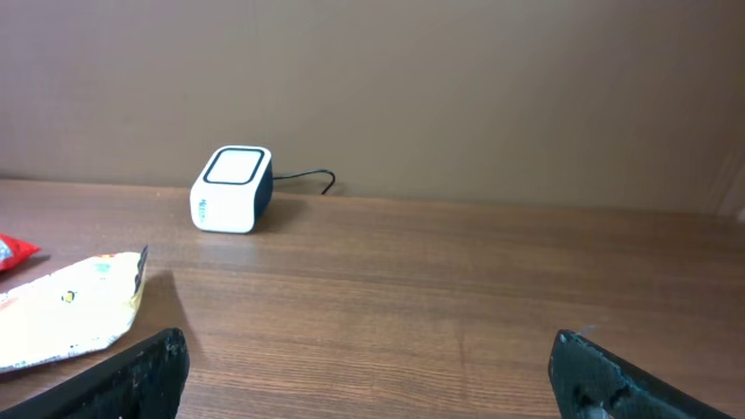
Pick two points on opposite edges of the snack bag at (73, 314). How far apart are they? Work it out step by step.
Actual span ≈ 7.7 cm
Endpoints: (62, 269), (84, 353)
Span in the image = √((84 - 62)² + (353 - 269)²) = 87 px
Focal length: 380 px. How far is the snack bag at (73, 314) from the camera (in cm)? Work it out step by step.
Depth = focal length · actual span / span in the image = 380 · 7.7 / 87 = 33.6 cm
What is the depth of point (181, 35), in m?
0.557
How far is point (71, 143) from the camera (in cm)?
65.0
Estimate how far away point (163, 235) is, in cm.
50.6
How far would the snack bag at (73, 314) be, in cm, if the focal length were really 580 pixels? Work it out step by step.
Depth = focal length · actual span / span in the image = 580 · 7.7 / 87 = 51.3 cm
